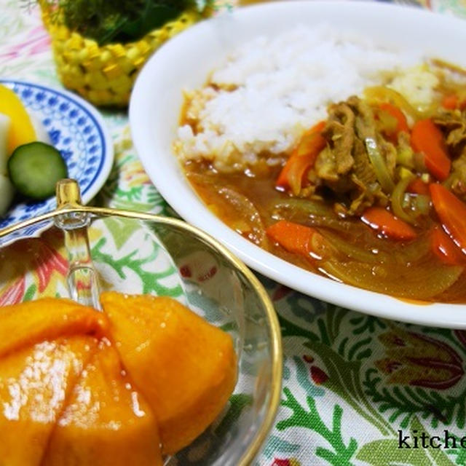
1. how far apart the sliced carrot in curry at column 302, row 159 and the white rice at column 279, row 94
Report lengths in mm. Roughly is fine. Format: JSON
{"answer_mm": 73}
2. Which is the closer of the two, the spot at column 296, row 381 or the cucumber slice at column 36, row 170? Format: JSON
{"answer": "spot at column 296, row 381"}
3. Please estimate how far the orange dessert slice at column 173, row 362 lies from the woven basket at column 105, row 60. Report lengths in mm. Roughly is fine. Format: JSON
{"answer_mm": 231}
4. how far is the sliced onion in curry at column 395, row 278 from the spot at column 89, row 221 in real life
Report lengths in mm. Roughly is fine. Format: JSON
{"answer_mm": 134}
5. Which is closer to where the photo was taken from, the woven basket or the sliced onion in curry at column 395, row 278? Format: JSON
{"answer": "sliced onion in curry"}
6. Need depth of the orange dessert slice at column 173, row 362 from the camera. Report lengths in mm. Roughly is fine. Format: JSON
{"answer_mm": 307}
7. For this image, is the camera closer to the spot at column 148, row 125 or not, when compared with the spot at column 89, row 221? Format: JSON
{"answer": false}
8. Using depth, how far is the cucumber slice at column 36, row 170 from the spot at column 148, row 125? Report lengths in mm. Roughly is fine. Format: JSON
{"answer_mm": 58}
